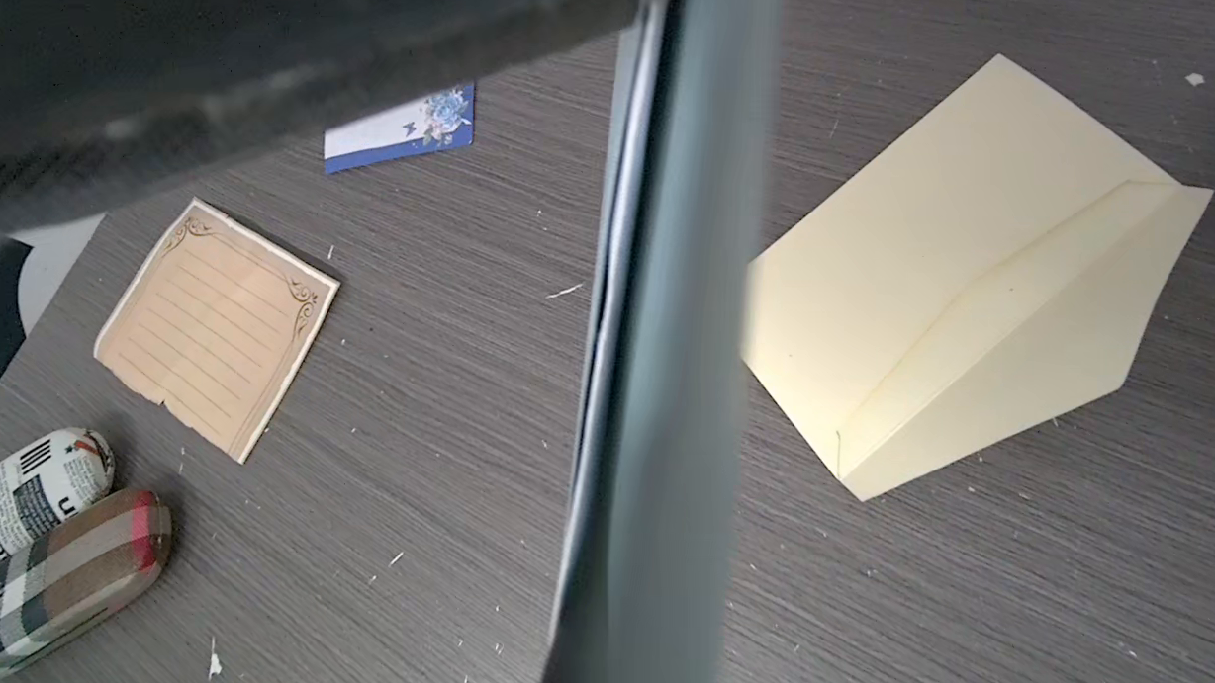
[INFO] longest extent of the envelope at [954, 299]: 0.217 m
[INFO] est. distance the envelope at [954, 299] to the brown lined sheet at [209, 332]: 0.487 m
